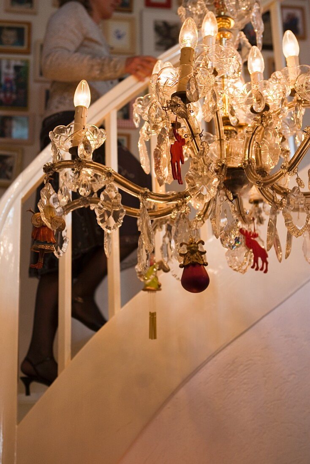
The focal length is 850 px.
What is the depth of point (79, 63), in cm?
233.6
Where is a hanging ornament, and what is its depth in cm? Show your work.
Location: (177, 155)
Endpoints: (175, 119), (179, 183)
Apparent span = sqrt((179 - 175)**2 + (183 - 119)**2) = 64 px
Actual span ~ 10.7 cm
Depth = focal length * actual span / apparent span = 850 * 10.7 / 64 = 142.1 cm
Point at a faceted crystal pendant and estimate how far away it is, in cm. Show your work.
Location: (146, 228)
Endpoints: (142, 201), (150, 252)
Apparent span = sqrt((150 - 142)**2 + (252 - 201)**2) = 52 px
Actual span ~ 8.8 cm
Depth = focal length * actual span / apparent span = 850 * 8.8 / 52 = 143.8 cm
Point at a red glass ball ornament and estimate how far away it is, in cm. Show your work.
Location: (194, 278)
Endpoints: (192, 264), (197, 292)
Apparent span = sqrt((197 - 192)**2 + (292 - 264)**2) = 28 px
Actual span ~ 5.0 cm
Depth = focal length * actual span / apparent span = 850 * 5.0 / 28 = 151.8 cm
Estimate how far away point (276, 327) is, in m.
1.923
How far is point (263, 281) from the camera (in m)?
1.945
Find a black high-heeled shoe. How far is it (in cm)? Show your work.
Location: (35, 377)
Endpoints: (25, 395), (45, 357)
Apparent span = sqrt((45 - 25)**2 + (395 - 357)**2) = 43 px
Actual span ~ 10.8 cm
Depth = focal length * actual span / apparent span = 850 * 10.8 / 43 = 213.5 cm
